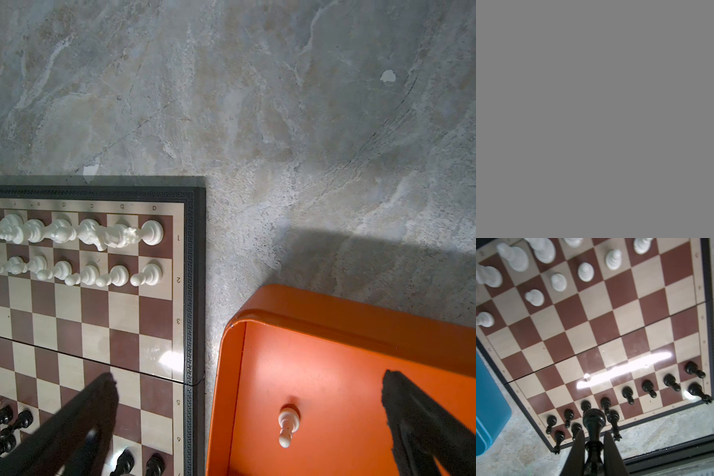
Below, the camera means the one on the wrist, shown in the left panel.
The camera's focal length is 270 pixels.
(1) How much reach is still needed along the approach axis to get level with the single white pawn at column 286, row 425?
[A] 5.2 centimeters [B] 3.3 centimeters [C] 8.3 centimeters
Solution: [A] 5.2 centimeters
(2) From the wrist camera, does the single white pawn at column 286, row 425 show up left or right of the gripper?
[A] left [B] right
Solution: [B] right
